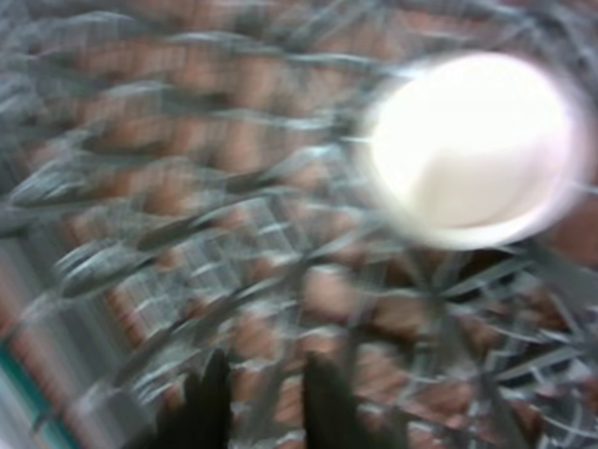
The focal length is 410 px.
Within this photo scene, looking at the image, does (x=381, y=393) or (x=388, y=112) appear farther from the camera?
(x=381, y=393)

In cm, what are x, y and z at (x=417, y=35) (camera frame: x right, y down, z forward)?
(6.2, -9.9, 21.6)

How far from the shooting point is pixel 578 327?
218 mm

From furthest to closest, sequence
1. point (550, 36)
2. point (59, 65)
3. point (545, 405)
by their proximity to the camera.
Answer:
1. point (59, 65)
2. point (545, 405)
3. point (550, 36)

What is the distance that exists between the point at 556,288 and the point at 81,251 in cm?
29.6

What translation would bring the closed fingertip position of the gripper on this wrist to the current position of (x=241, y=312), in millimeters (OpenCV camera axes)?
(-29, 23, 166)

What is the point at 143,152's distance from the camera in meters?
0.260

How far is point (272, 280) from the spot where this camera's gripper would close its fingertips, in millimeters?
158

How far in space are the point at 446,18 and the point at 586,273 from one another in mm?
147

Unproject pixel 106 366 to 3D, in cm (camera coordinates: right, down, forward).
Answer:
(-12.9, 9.5, 25.9)

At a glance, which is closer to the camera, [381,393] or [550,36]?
[550,36]

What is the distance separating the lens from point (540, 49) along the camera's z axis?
0.206 metres

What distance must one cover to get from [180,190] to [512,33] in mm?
203

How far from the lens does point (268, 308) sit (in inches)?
10.07

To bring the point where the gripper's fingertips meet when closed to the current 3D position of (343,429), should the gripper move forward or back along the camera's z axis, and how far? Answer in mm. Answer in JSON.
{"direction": "back", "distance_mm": 34}

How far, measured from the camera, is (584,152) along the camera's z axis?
0.208 metres

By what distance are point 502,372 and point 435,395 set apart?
39mm

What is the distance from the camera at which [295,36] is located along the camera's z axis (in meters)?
0.226

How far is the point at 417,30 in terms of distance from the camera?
0.708 feet

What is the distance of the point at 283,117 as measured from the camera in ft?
0.778

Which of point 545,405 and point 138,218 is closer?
point 545,405

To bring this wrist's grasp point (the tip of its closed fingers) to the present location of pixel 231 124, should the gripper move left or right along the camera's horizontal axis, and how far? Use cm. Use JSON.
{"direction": "left", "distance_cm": 3.3}

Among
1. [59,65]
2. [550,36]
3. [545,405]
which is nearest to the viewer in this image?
[550,36]

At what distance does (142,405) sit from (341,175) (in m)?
0.203

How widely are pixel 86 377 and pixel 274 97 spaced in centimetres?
20.8

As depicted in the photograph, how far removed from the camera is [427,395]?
24.1 cm

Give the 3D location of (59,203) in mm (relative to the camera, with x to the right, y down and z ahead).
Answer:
(-175, -15, 279)
